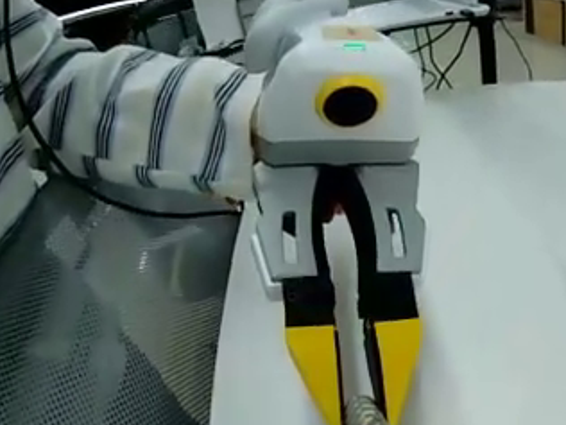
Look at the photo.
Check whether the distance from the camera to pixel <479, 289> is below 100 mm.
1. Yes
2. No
2
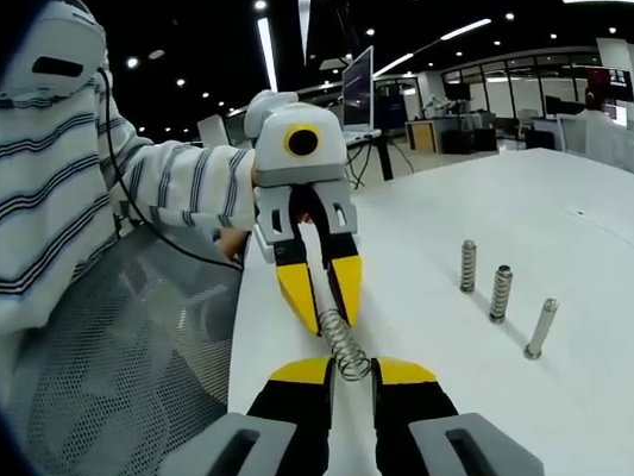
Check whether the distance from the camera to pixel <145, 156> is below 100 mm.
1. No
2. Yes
1
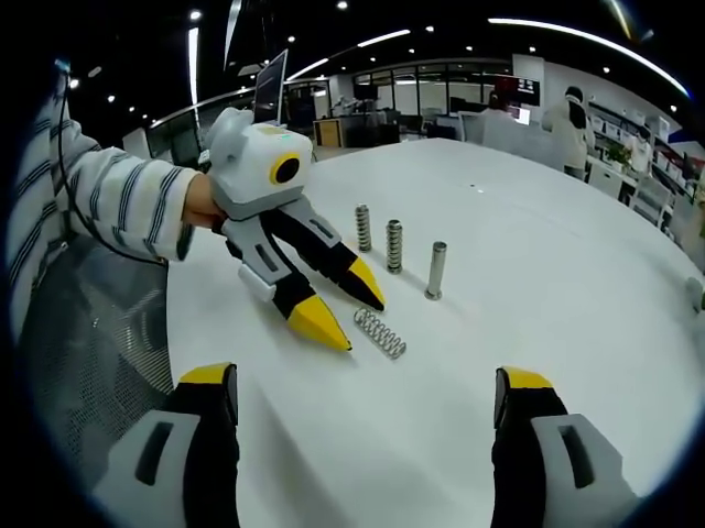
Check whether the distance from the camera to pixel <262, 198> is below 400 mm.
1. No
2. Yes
2
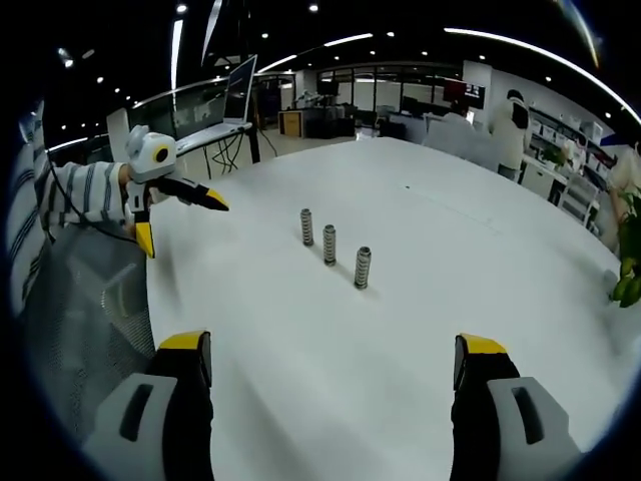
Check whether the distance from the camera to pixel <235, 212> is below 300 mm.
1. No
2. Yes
1
